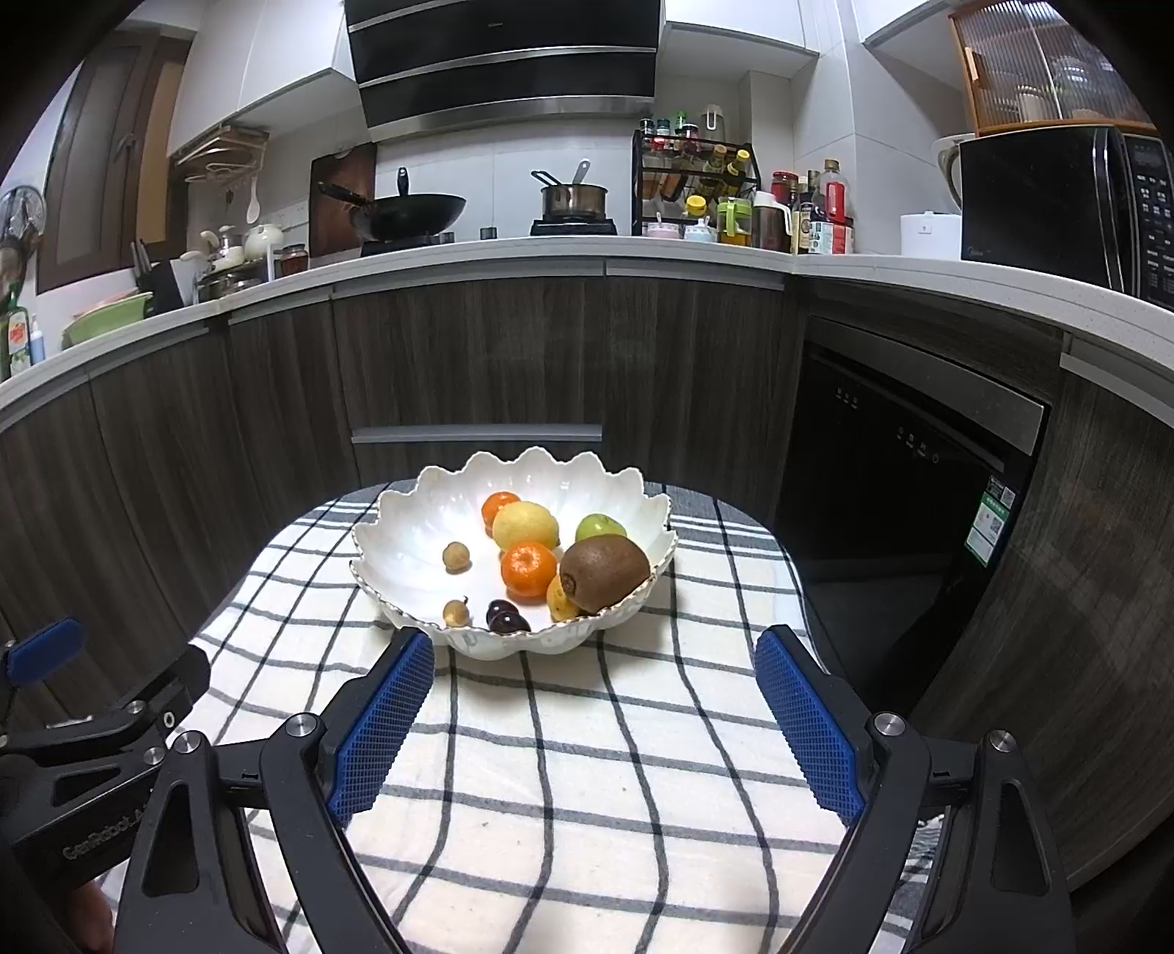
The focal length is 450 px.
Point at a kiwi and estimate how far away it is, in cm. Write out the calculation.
Location: (605, 568)
Edge pixels: (564, 589), (641, 550)
Span in the image = √((641 - 564)² + (589 - 550)²) = 86 px
True span ≈ 6.0 cm
Distance from the camera = focal length · true span / span in the image = 450 · 6.0 / 86 = 31.4 cm
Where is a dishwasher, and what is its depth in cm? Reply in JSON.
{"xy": [910, 459], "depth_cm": 47.8}
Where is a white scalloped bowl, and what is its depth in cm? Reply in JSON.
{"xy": [397, 568], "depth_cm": 39.0}
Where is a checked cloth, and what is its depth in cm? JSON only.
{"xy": [617, 793], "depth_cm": 23.3}
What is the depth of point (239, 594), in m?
0.37
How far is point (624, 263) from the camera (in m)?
0.77
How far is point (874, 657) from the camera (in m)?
0.55
